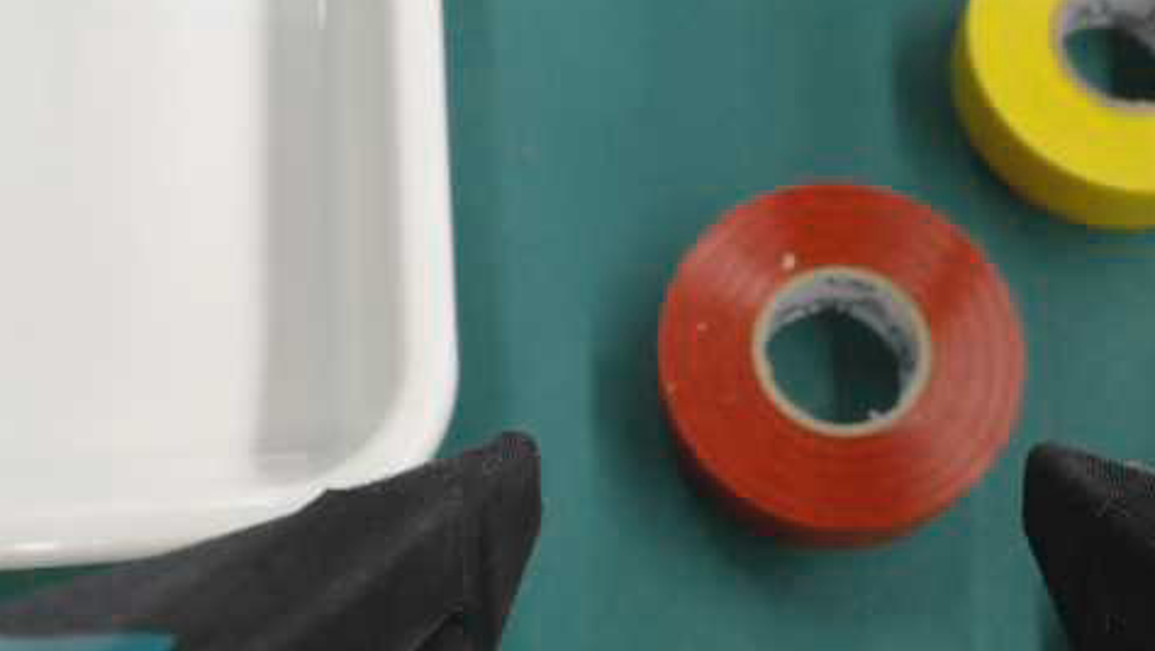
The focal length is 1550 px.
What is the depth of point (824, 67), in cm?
35.3
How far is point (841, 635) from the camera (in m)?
0.310
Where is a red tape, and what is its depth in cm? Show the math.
Position in the image: (868, 254)
Edge pixels: (709, 231), (965, 488)
Size in the image = sqrt((965 - 709)**2 + (488 - 231)**2) = 363 px
Real size ~ 7.3 cm
Distance from the camera = focal length * real size / size in the image = 1550 * 7.3 / 363 = 31.2 cm
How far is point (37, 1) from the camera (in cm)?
33.3
